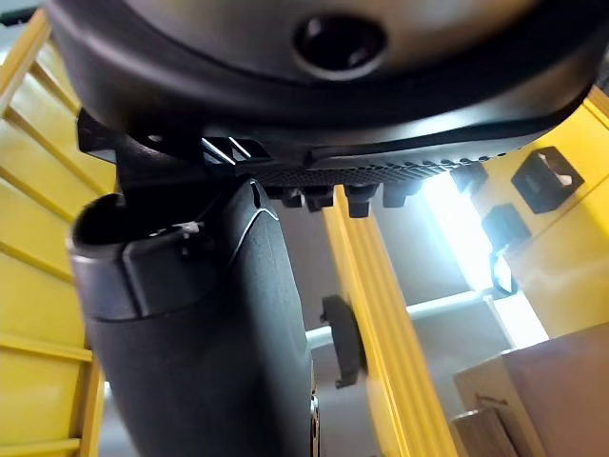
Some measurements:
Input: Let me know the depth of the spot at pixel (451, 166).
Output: Depth: 7.8 cm.
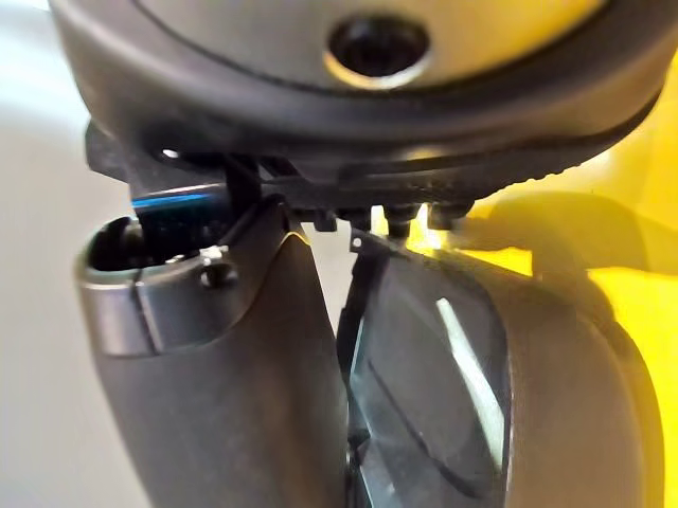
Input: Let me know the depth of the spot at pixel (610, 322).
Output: Depth: 11.9 cm.
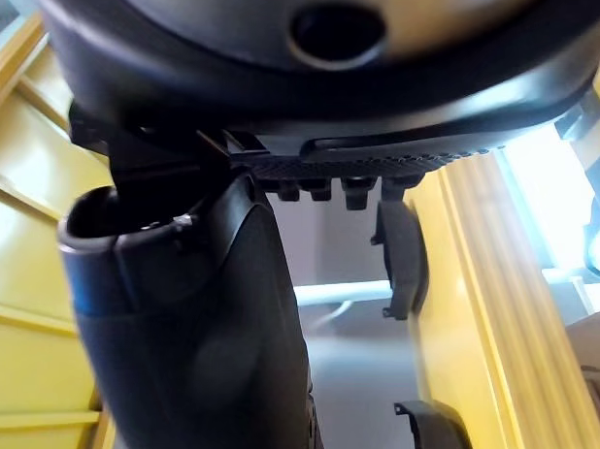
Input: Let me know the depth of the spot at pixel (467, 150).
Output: Depth: 6.3 cm.
